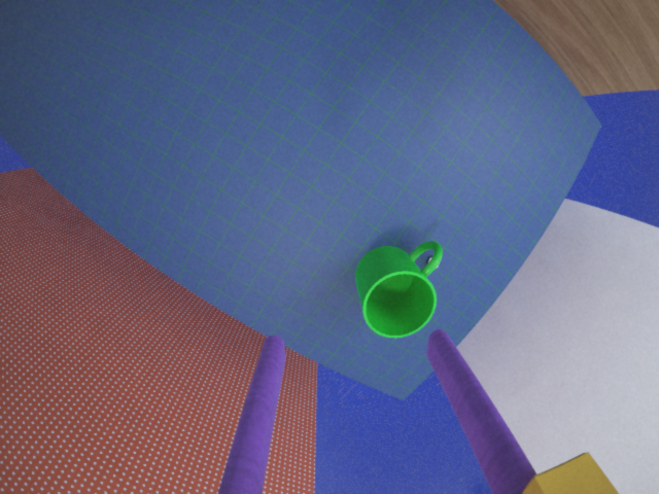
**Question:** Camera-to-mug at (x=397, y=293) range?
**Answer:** Approximately 39.8 centimetres.

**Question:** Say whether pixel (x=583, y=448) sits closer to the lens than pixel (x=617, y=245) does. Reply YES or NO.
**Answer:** YES.

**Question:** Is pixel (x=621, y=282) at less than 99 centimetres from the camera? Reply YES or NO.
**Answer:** YES.

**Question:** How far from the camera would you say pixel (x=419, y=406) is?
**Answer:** Approximately 151.2 centimetres.

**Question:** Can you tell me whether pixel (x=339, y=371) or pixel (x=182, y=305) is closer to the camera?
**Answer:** Pixel (x=339, y=371).

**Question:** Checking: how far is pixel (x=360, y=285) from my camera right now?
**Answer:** Approximately 33.9 centimetres.

